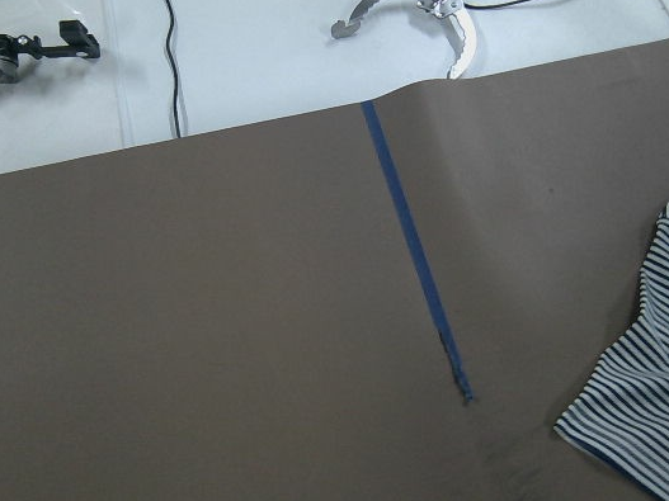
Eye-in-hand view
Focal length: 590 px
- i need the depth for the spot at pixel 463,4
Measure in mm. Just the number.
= 685
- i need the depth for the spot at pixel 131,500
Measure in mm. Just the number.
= 369
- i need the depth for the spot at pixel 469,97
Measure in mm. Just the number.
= 502
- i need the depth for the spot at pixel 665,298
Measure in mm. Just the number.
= 443
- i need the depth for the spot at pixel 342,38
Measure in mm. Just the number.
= 653
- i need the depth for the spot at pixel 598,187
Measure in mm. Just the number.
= 477
